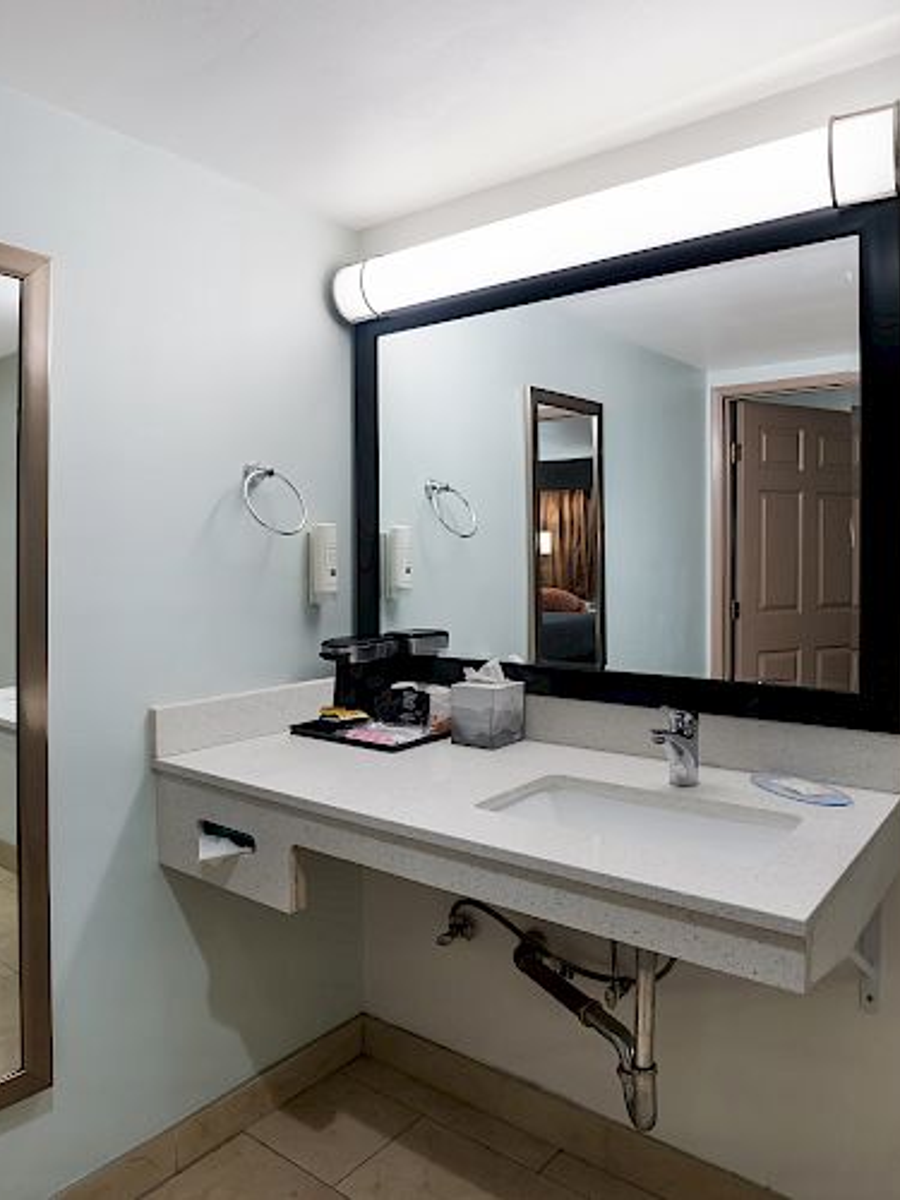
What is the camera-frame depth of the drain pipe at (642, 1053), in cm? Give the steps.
Opposite edges: (638, 951), (638, 1131)
Actual size across the view ~ 29.8 cm
Size in pixels = 1131 - 951 = 180 px
Focal length ~ 890 px
Depth = focal length * actual size / size in pixels = 890 * 29.8 / 180 = 147.3 cm
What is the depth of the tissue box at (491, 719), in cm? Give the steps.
Opposite edges: (450, 714), (525, 714)
Actual size across the view ~ 16.5 cm
Size in pixels = 525 - 450 = 75 px
Depth = focal length * actual size / size in pixels = 890 * 16.5 / 75 = 195.8 cm
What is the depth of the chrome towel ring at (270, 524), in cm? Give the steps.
Opposite edges: (274, 467), (274, 534)
Actual size across the view ~ 15.4 cm
Size in pixels = 534 - 467 = 67 px
Depth = focal length * actual size / size in pixels = 890 * 15.4 / 67 = 204.6 cm
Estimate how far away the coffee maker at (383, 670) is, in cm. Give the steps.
Opposite edges: (318, 654), (449, 642)
Actual size across the view ~ 32.5 cm
Size in pixels = sqrt((449 - 318)**2 + (654 - 642)**2) = 132 px
Depth = focal length * actual size / size in pixels = 890 * 32.5 / 132 = 219.1 cm
